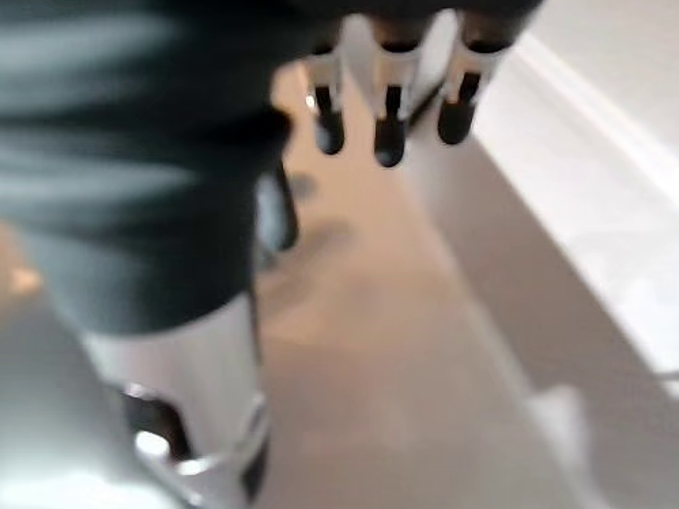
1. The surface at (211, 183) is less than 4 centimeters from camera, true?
No.
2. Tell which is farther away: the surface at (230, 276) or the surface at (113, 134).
The surface at (230, 276).
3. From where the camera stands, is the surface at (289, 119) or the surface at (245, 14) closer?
The surface at (245, 14).
